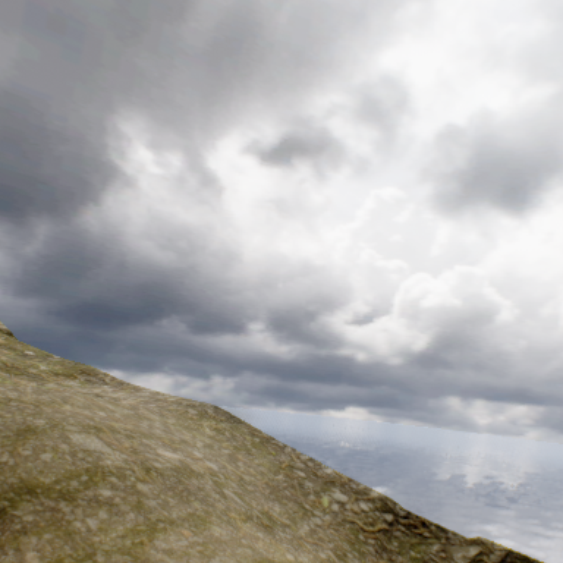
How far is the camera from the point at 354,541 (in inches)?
1007

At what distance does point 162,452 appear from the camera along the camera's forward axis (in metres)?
21.8

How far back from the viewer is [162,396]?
126 feet

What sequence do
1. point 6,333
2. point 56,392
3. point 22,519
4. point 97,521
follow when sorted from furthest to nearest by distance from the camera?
point 6,333 → point 56,392 → point 97,521 → point 22,519

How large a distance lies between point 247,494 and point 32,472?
11.8m

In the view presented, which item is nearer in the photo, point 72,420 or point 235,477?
point 72,420

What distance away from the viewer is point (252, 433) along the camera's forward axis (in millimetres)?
34750

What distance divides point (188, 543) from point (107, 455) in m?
5.62

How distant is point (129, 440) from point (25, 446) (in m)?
5.49

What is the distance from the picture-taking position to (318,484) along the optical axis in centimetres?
3010

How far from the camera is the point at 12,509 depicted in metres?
12.9

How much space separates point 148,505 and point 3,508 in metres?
4.77

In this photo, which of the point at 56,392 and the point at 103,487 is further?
the point at 56,392

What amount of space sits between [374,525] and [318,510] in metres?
3.70

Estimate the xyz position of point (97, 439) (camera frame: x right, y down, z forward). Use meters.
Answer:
(-7.82, 6.82, 19.10)

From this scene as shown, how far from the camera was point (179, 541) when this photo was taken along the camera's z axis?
14.3 metres

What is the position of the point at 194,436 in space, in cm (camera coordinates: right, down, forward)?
(-561, 1007, 2891)

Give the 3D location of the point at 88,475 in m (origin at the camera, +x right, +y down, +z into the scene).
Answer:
(-6.91, 7.05, 15.98)

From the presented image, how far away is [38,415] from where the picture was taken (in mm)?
18751

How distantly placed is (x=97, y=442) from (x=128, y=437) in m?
2.49

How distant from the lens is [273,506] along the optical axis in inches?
964

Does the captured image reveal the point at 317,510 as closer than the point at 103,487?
No

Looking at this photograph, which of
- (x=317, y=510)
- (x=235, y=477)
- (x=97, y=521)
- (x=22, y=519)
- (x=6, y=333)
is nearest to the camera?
(x=22, y=519)
